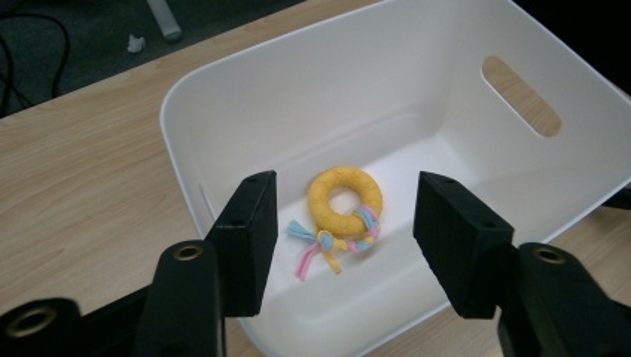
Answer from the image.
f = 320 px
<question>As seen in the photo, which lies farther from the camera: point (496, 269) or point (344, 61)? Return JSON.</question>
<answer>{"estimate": "point (344, 61)"}</answer>
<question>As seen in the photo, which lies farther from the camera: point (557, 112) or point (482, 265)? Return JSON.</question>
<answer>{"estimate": "point (557, 112)"}</answer>
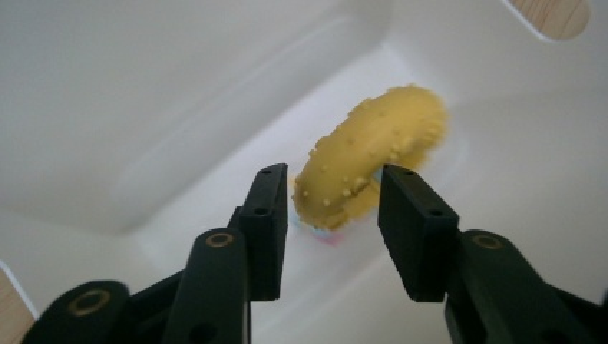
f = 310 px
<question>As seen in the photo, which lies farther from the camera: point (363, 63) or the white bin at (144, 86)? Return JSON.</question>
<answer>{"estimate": "point (363, 63)"}</answer>
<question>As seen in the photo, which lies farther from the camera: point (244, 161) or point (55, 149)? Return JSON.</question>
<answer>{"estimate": "point (244, 161)"}</answer>
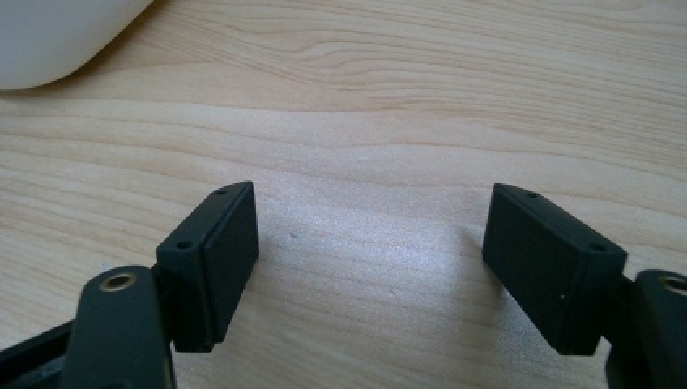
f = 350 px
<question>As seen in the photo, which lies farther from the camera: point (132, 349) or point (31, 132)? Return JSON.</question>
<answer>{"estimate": "point (31, 132)"}</answer>
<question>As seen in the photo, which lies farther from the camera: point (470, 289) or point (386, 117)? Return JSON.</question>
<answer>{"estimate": "point (386, 117)"}</answer>
